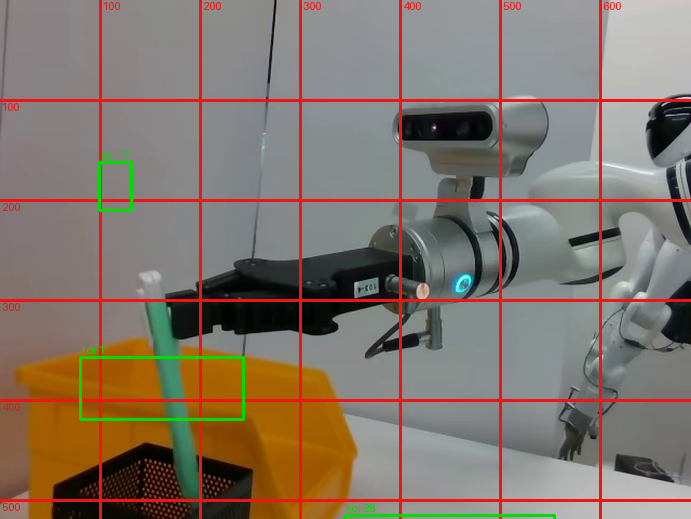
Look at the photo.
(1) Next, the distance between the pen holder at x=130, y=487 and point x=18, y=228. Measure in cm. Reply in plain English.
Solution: The straight-line distance between the pen holder at x=130, y=487 and point x=18, y=228 is 24.7 centimetres.
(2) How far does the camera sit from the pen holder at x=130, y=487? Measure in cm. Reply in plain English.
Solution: Measured from the camera, the pen holder at x=130, y=487 is 36.8 centimetres away.
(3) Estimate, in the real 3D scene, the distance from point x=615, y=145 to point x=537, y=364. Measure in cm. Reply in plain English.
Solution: A straight line from point x=615, y=145 to point x=537, y=364 would be 168.0 centimetres long.
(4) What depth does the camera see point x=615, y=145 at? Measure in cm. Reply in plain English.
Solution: From the lens, point x=615, y=145 is about 220.5 centimetres away.
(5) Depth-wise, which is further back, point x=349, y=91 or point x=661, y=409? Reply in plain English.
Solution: Of point x=349, y=91 and point x=661, y=409, the one farther from the camera is point x=661, y=409.
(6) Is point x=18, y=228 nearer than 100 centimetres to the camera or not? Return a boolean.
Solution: true
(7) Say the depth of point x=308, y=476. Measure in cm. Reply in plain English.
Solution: Along the camera's viewing axis, point x=308, y=476 is 52.5 centimetres out.
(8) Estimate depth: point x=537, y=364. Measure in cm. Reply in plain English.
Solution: The depth of point x=537, y=364 is 76.2 centimetres.
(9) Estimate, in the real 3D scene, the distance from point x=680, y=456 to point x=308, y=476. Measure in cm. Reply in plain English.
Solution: Point x=680, y=456 and point x=308, y=476 are 214.2 centimetres apart.
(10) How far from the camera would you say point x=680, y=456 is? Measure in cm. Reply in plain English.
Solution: Point x=680, y=456 has a depth from the camera of 224.3 centimetres.
